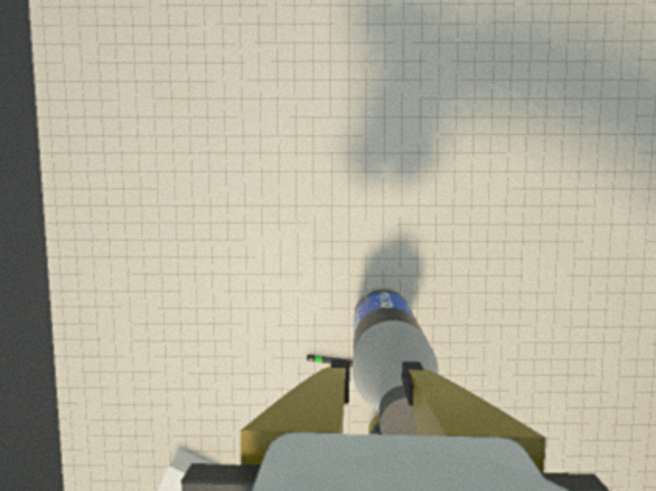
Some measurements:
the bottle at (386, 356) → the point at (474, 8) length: 13.9 in
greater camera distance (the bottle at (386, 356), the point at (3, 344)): the point at (3, 344)
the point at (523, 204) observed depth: 13.6 in
